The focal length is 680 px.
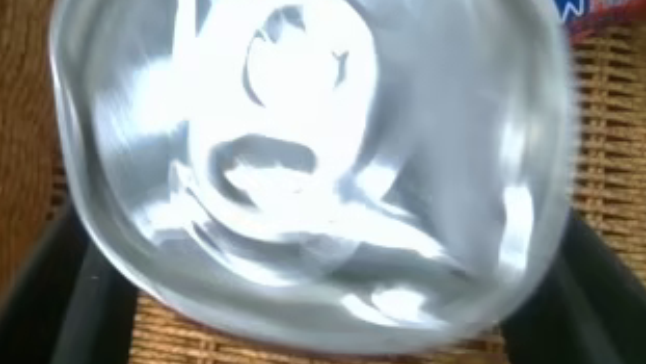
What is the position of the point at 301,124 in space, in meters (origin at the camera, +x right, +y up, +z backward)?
(-0.003, 0.008, -0.089)

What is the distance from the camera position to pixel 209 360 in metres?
0.205

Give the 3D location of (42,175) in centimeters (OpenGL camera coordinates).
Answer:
(-8.8, 0.2, -20.4)

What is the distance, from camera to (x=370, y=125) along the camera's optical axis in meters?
0.089

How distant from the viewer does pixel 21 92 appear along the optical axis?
18.5 cm

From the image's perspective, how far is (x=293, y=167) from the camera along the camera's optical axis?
8.8cm

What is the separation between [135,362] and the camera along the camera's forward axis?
0.204m

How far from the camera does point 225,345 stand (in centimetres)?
20.7

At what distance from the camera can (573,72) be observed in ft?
0.761

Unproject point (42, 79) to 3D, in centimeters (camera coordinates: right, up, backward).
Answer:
(-8.4, 3.0, -19.5)

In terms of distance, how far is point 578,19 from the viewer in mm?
217

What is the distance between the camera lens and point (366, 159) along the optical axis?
0.088 m
